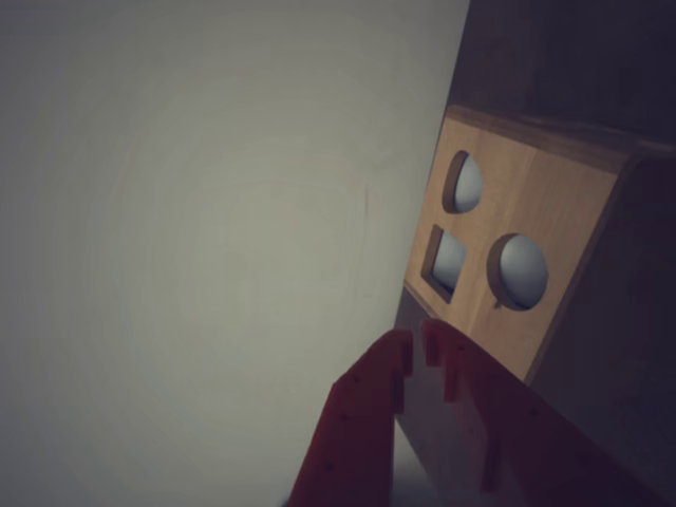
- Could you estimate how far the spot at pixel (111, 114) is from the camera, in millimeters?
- 350 millimeters
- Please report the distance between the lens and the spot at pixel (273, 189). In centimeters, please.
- 33.7 centimeters
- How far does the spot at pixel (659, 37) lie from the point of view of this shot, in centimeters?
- 27.2 centimeters
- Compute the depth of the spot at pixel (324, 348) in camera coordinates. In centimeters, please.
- 34.2 centimeters
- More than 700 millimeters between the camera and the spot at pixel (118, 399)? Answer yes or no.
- no
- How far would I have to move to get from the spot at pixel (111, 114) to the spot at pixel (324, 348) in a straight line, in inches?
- 4.8 inches
